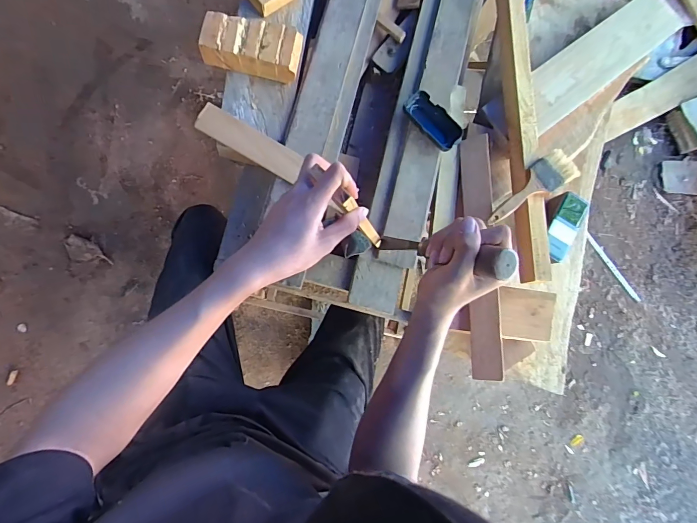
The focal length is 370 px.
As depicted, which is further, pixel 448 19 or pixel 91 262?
pixel 91 262

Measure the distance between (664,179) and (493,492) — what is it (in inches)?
50.62

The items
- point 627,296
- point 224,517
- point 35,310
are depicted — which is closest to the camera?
point 224,517

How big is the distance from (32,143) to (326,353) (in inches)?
47.76

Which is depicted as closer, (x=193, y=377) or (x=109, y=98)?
(x=193, y=377)

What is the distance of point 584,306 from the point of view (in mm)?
1326

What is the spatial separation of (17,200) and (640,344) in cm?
213.1

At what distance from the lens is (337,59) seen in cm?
63.9

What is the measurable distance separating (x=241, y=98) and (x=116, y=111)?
0.894 m

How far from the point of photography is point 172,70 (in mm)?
1257

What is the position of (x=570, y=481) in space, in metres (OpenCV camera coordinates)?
(0.743, 0.737, 1.252)

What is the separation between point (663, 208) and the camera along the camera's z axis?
139.2 centimetres

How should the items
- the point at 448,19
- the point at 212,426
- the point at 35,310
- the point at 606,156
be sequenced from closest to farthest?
1. the point at 212,426
2. the point at 448,19
3. the point at 35,310
4. the point at 606,156

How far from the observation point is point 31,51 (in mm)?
1183

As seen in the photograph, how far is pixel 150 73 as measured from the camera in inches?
49.08

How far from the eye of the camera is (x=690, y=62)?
53.46 inches

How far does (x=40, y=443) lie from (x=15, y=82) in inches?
54.65

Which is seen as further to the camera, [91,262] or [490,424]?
[490,424]

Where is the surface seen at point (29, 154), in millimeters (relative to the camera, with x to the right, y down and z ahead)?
(-1024, -343, 1155)

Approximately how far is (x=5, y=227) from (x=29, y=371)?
453mm

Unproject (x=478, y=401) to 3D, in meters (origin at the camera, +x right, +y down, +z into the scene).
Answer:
(0.445, 0.479, 1.271)

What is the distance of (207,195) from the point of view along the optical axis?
1.243 meters

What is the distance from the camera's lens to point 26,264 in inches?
44.39
